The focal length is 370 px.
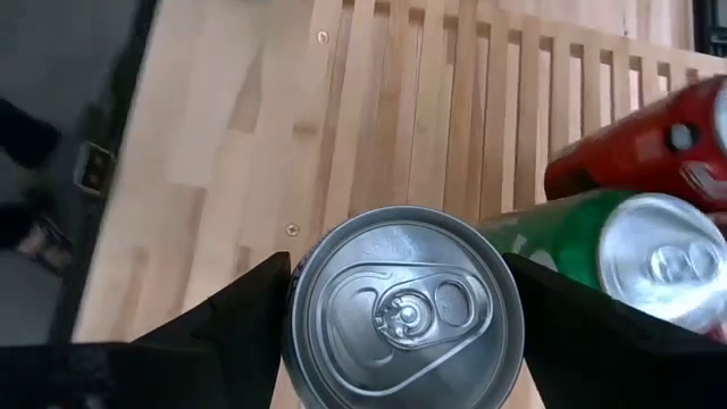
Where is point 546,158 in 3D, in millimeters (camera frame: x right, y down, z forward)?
(135, -35, 280)

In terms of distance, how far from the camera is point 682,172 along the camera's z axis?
166mm

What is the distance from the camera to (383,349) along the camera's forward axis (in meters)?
0.088

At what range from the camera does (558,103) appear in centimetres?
29.0

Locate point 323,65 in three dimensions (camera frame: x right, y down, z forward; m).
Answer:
(-0.034, -0.099, 0.262)

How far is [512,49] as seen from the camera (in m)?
0.292

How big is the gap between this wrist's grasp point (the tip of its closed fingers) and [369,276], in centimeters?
2.0

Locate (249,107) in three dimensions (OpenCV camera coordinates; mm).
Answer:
(-137, -110, 415)

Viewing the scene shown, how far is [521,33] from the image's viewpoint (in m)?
0.295

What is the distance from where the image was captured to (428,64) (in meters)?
0.276

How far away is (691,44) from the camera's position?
0.533 metres

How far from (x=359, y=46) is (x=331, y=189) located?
0.109 meters

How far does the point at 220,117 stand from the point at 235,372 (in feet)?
1.291

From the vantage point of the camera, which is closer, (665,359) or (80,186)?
(665,359)

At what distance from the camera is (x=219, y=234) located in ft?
1.272

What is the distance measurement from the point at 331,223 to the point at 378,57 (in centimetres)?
12.7

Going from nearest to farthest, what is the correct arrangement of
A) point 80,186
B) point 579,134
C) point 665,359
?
point 665,359 → point 579,134 → point 80,186

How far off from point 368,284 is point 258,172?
341 millimetres

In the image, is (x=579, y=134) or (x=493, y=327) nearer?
(x=493, y=327)

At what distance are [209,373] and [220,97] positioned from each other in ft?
1.351

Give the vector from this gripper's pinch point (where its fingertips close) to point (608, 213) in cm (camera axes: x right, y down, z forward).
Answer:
(8.0, -1.5, 3.0)

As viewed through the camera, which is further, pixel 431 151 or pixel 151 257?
pixel 151 257

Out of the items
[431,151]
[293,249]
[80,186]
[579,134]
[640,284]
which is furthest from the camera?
[80,186]

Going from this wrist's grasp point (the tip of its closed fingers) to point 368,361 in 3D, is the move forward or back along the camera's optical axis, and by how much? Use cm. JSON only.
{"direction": "back", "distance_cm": 2.2}

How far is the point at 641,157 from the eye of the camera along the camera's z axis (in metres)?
0.184

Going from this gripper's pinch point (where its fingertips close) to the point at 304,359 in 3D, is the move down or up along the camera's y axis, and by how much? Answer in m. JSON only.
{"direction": "down", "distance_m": 0.018}
